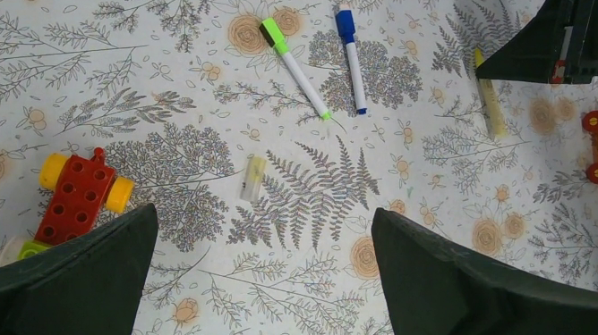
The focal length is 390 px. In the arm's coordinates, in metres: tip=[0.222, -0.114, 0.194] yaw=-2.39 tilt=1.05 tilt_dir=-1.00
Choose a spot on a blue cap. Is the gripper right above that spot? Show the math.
Blue cap: pixel (345, 23)
Spot straight below the gripper: (199, 225)
Gap right in the picture ≈ 0.133 m
Gap up in the picture ≈ 0.196 m
Picture right, in the arm's axes = (cos(yaw), sin(yaw)) = (cos(-2.39), sin(-2.39)) = (-0.731, -0.683)
Picture up, in the arm's axes = (-sin(yaw), cos(yaw)) = (0.683, -0.731)
Move = gap right × picture right + gap up × picture up = 0.133 × (-0.731, -0.683) + 0.196 × (0.683, -0.731) = (0.037, -0.234) m
New position = tip + move = (0.222, -0.114) + (0.037, -0.234) = (0.259, -0.348) m
Length of the move = √(0.037² + (-0.234)²) = 0.237 m
Lined up (within 0.02 m)? 0.237 ≥ 0.02, so no
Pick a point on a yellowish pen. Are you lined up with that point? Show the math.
Yellowish pen: pixel (495, 120)
Spot straight below the gripper: (199, 225)
Gap right in the picture ≈ 0.326 m
Gap up in the picture ≈ 0.119 m
Picture right, in the arm's axes = (cos(yaw), sin(yaw)) = (cos(-2.39), sin(-2.39)) = (-0.731, -0.683)
Picture up, in the arm's axes = (-sin(yaw), cos(yaw)) = (0.683, -0.731)
Move = gap right × picture right + gap up × picture up = 0.326 × (-0.731, -0.683) + 0.119 × (0.683, -0.731) = (-0.157, -0.310) m
New position = tip + move = (0.222, -0.114) + (-0.157, -0.310) = (0.065, -0.424) m
Length of the move = √((-0.157)² + (-0.310)²) = 0.347 m
Lined up (within 0.02 m)? 0.347 ≥ 0.02, so no
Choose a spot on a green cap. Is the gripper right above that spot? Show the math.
Green cap: pixel (269, 28)
Spot straight below the gripper: (199, 225)
Gap right in the picture ≈ 0.054 m
Gap up in the picture ≈ 0.178 m
Picture right, in the arm's axes = (cos(yaw), sin(yaw)) = (cos(-2.39), sin(-2.39)) = (-0.731, -0.683)
Picture up, in the arm's axes = (-sin(yaw), cos(yaw)) = (0.683, -0.731)
Move = gap right × picture right + gap up × picture up = 0.054 × (-0.731, -0.683) + 0.178 × (0.683, -0.731) = (0.082, -0.167) m
New position = tip + move = (0.222, -0.114) + (0.082, -0.167) = (0.304, -0.281) m
Length of the move = √(0.082² + (-0.167)²) = 0.186 m
Lined up (within 0.02 m)? 0.186 ≥ 0.02, so no
